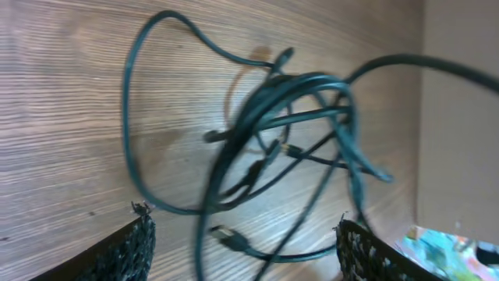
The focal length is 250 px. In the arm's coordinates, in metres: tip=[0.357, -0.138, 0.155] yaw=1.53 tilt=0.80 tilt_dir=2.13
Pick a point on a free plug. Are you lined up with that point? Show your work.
Free plug: pixel (226, 236)
Going straight down, the gripper lands at: (125, 172)
Offset right in the picture ≈ 0.115 m
Offset up in the picture ≈ -0.090 m
Picture right, in the arm's axes = (cos(yaw), sin(yaw)) = (cos(1.53), sin(1.53)) = (0.041, 0.999)
Picture up, in the arm's axes = (-sin(yaw), cos(yaw)) = (-0.999, 0.041)
Move = offset right · picture right + offset up · picture up = 0.115 · (0.041, 0.999) + (-0.090) · (-0.999, 0.041) = (0.095, 0.111) m
New position = tip + move = (0.357, -0.138) + (0.095, 0.111) = (0.452, -0.027) m
Length of the move = √(0.095² + 0.111²) = 0.146 m
Lined up (within 0.02 m)? 0.146 ≥ 0.02, so no
